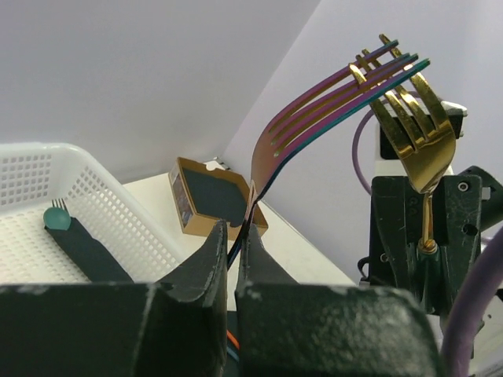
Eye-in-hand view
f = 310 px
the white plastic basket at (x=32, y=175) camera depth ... 18.9 inches
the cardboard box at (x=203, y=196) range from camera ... 29.8 inches
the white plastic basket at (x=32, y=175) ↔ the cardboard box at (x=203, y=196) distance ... 14.2 inches
